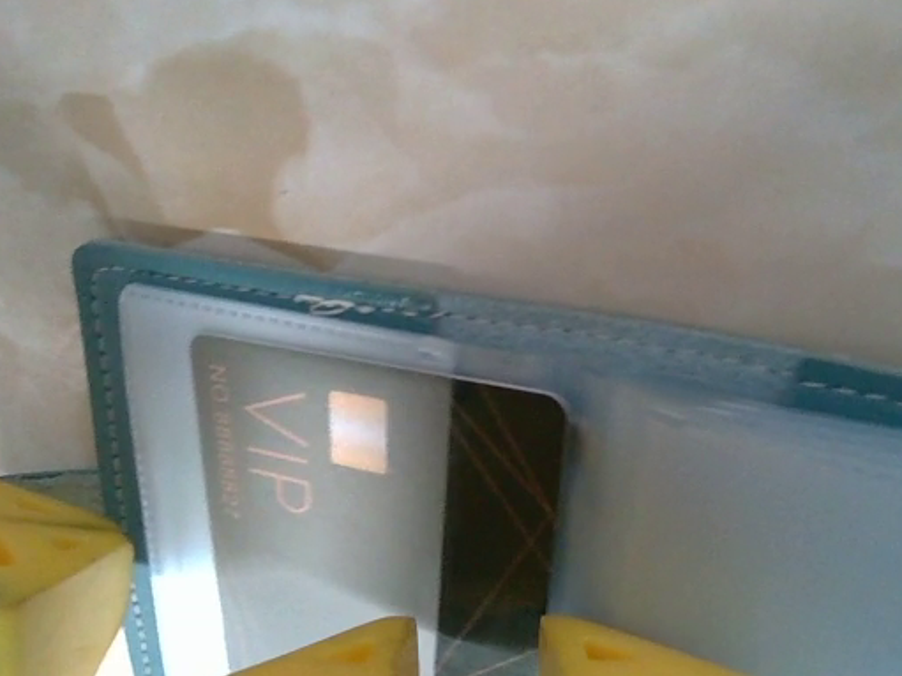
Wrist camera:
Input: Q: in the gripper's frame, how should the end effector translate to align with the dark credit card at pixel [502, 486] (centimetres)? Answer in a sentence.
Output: The in-plane displacement between the gripper axis and the dark credit card at pixel [502, 486] amounts to 0.3 cm to the right and 2.3 cm up.
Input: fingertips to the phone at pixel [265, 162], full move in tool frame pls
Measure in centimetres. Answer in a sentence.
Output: I don't see the phone anywhere in the frame.
